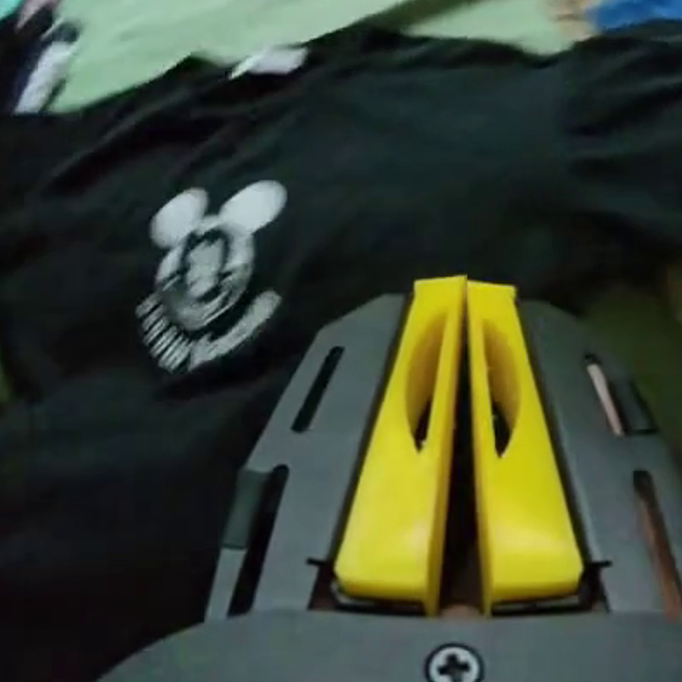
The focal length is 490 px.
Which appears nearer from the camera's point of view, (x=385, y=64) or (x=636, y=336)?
(x=636, y=336)

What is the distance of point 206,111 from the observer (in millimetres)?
423

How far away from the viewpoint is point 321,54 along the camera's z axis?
0.397 metres

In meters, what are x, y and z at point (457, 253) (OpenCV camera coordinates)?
(0.069, -0.053, 0.281)

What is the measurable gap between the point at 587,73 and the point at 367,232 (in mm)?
194

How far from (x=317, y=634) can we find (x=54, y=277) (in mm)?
472

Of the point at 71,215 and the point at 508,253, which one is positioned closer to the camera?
the point at 508,253

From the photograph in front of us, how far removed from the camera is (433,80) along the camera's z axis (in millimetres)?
353

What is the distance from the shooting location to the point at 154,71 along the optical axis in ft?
1.609

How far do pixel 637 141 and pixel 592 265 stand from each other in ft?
0.273

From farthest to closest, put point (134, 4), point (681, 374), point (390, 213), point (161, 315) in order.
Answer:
point (134, 4), point (161, 315), point (390, 213), point (681, 374)

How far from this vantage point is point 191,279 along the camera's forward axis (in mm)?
357

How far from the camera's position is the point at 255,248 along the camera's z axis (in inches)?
13.48

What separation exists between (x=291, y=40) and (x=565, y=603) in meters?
0.520

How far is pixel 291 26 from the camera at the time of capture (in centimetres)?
45.1

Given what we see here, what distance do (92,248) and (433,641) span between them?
1.490 feet

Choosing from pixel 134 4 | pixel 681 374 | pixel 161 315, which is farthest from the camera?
pixel 134 4

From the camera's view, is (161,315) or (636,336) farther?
(161,315)

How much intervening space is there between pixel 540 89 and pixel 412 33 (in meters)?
0.151

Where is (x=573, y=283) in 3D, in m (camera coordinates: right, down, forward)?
(0.130, -0.032, 0.247)

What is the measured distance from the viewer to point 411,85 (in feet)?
1.176

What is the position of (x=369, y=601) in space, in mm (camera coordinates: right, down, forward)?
(2, 37, 64)

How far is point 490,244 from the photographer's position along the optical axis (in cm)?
27.4
